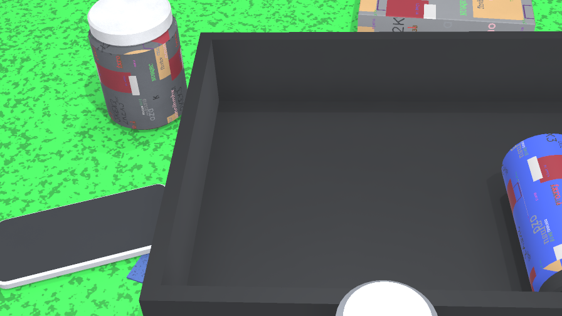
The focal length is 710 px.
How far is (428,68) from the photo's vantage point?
26.13 inches

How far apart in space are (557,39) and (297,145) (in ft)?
0.82

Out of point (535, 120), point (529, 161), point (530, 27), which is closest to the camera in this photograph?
point (529, 161)

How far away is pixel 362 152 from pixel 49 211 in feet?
0.90

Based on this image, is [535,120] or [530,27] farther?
[530,27]

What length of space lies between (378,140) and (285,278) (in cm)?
17.7

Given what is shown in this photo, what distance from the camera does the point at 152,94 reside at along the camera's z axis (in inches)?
25.51

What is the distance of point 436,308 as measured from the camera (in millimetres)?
436

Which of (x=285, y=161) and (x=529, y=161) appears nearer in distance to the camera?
(x=529, y=161)

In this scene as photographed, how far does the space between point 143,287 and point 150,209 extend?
14.7 cm

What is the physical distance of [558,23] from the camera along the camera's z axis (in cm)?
78.9

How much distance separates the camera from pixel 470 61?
2.154 ft

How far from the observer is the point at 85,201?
1.973ft

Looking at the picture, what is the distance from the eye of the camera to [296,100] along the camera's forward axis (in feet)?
2.29

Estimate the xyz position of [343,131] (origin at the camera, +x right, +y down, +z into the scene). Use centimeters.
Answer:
(5.8, -2.5, 66.3)

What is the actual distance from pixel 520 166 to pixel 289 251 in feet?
0.62

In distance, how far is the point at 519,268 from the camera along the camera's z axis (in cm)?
54.2

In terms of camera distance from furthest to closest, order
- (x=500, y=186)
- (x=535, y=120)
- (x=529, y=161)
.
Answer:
(x=535, y=120), (x=500, y=186), (x=529, y=161)

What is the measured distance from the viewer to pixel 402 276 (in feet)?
1.77

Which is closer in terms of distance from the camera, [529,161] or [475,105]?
[529,161]

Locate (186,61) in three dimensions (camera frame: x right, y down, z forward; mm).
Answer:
(-101, -103, 761)

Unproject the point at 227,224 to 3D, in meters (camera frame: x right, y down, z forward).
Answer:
(-0.043, 0.055, 0.584)

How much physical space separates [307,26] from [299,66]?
0.486 feet
